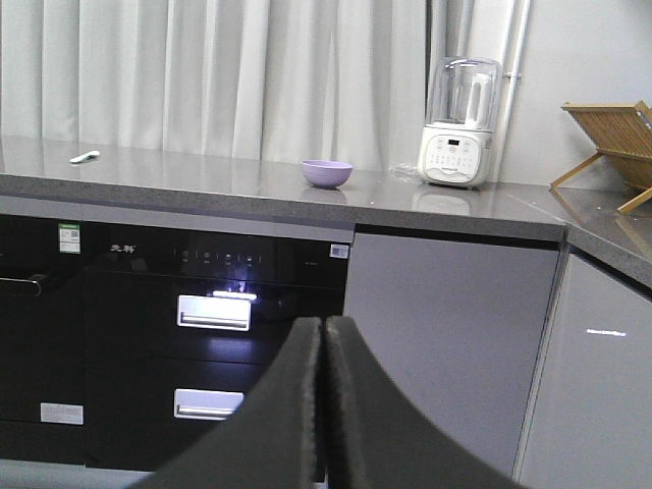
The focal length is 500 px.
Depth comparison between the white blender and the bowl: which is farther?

white blender

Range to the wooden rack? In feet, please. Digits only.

4.5

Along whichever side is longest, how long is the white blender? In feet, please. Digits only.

1.2

